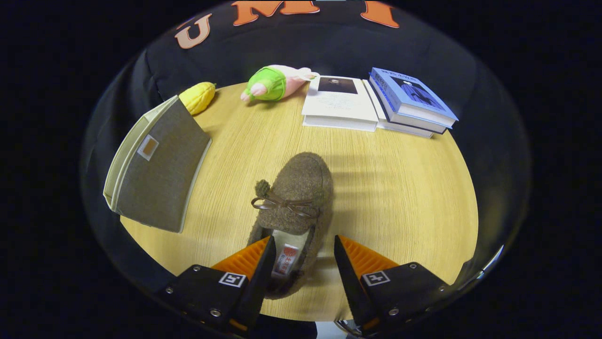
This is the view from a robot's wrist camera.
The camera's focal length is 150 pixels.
[request] What distance is the brown fuzzy shoe at (296, 197) from the camera at?
[reply] around 17.0 centimeters
[request] Please tell me the depth of the yellow corn toy at (197, 96) as seen from the camera.
[reply] around 35.5 centimeters
[request] Please tell me the depth of the spot at pixel (277, 63) as seen from the camera.
[reply] around 48.5 centimeters
[request] What is the depth value of the pink-and-green plush toy at (273, 82)?
[reply] around 29.6 centimeters
[request] how far the round wooden table at (385, 197) from the pink-and-green plush toy at (273, 82)
[reply] around 37.0 centimeters
